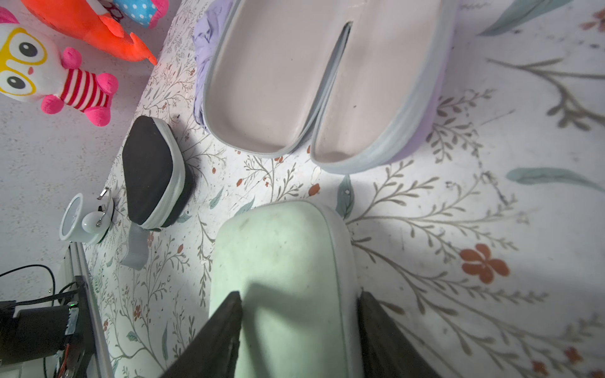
<question>how far is the lilac fabric near [209, 28] in front of gripper along the direction its pointing
Give it in mm.</question>
<answer>Close to 193 millimeters.</answer>
<question>So is the lilac fabric near [209, 28] left of the fingers, or right of them?</question>
<answer>From what I can see, left.</answer>
